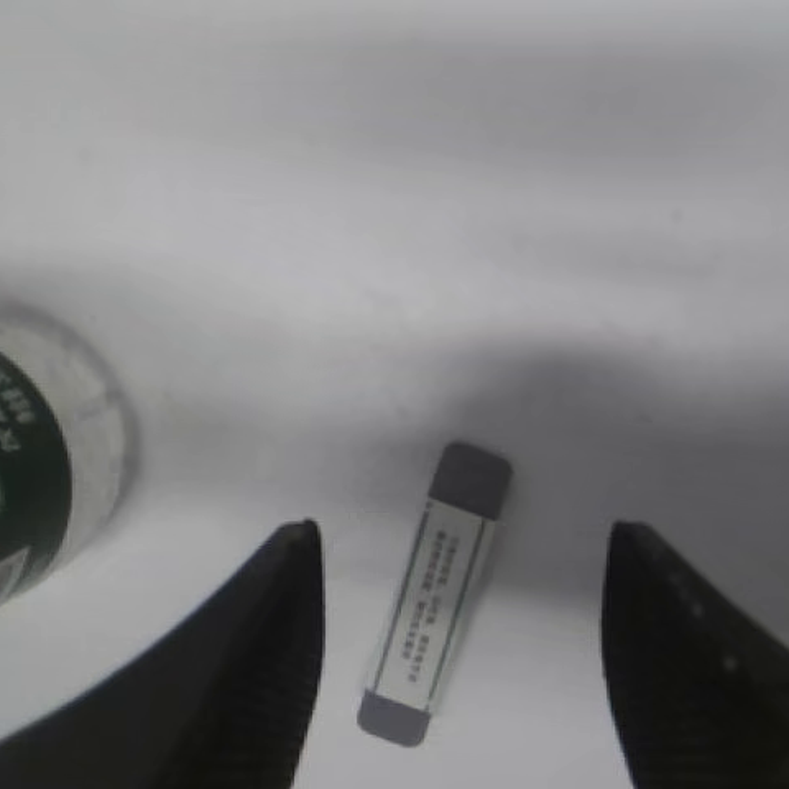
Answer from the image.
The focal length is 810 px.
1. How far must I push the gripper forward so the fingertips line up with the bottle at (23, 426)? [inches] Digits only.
1.1
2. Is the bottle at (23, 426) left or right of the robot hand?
left
